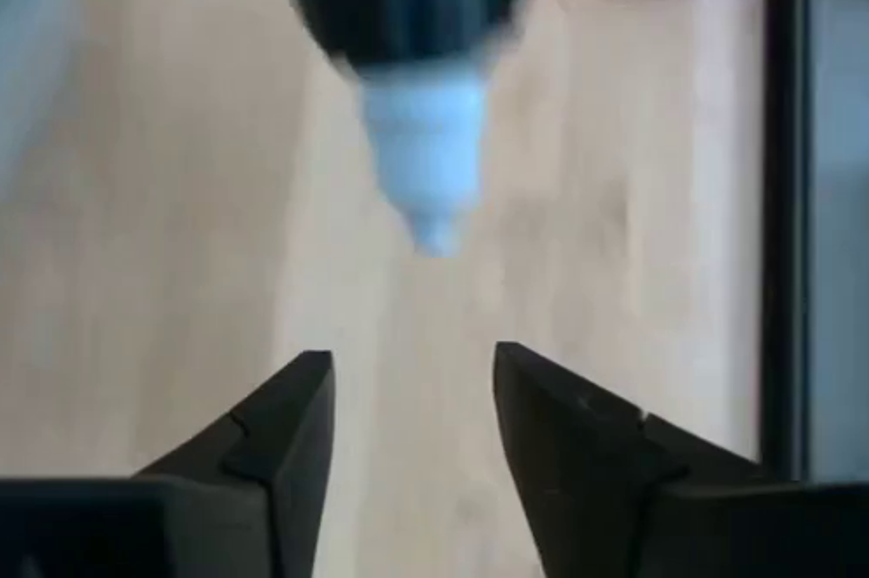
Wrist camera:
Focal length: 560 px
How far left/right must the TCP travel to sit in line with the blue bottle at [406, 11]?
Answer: Left 0.005 m.
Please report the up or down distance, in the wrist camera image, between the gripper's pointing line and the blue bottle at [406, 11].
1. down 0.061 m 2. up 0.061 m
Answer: 2
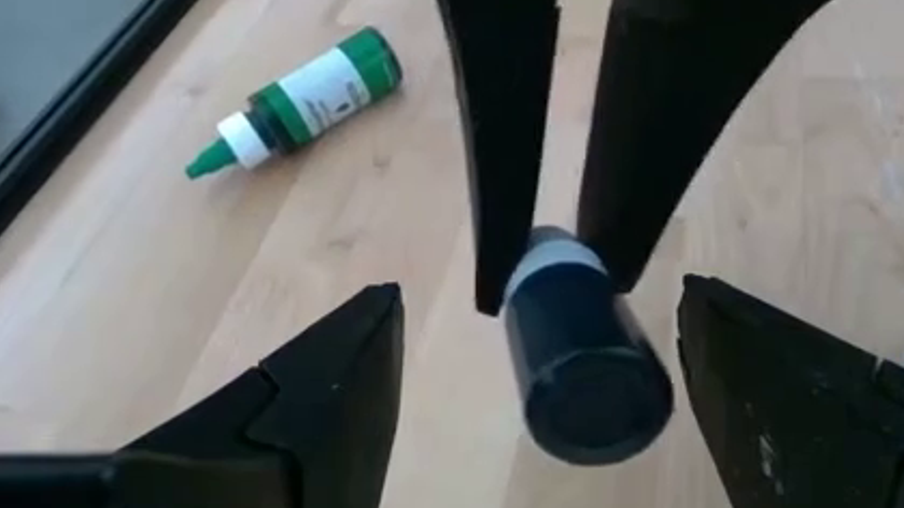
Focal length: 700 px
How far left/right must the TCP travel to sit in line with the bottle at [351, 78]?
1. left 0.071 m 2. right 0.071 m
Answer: 1
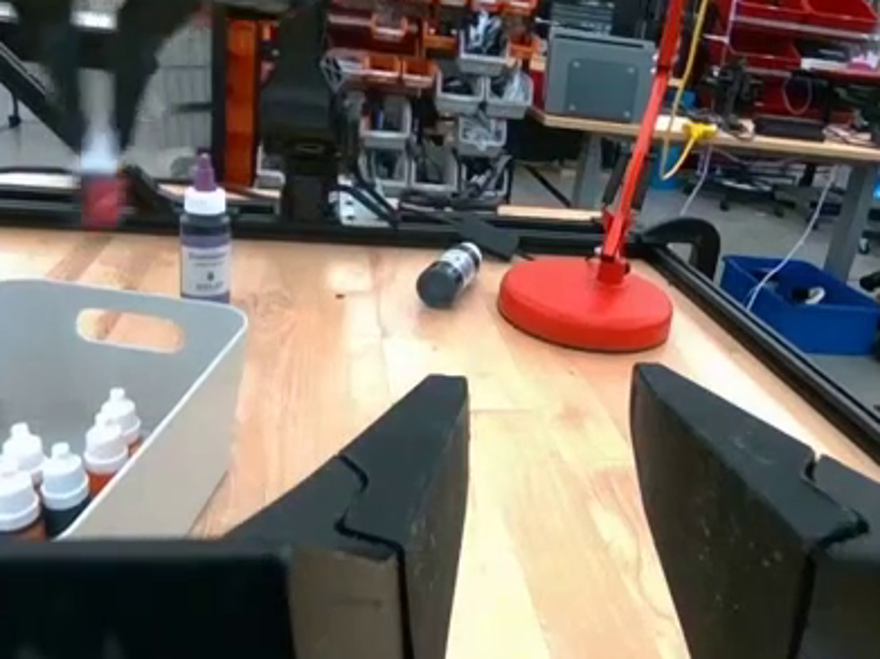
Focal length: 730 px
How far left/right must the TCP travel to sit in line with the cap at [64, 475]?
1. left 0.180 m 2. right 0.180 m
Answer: 1
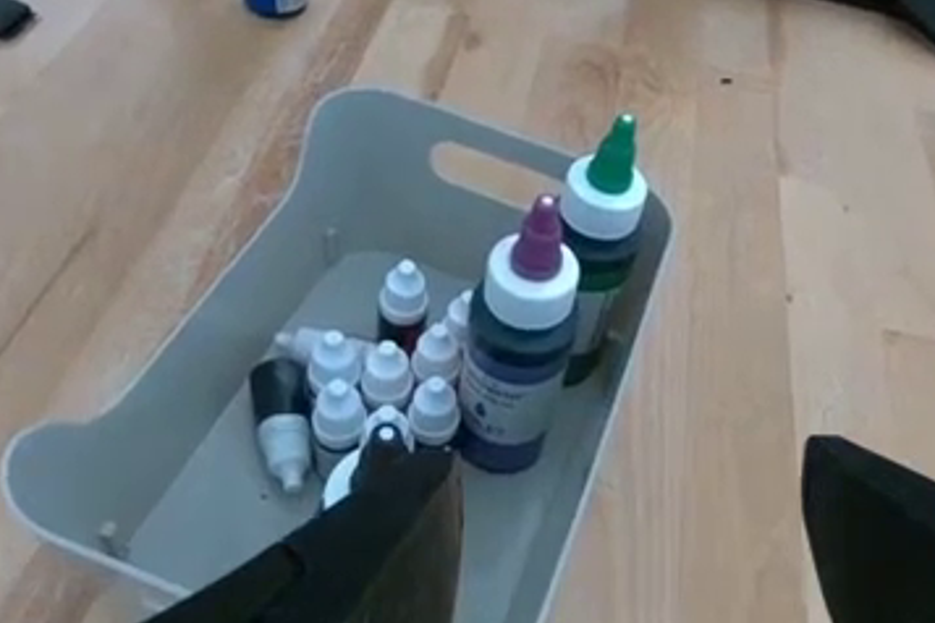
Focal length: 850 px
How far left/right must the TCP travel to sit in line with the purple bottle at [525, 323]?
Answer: Left 0.019 m.
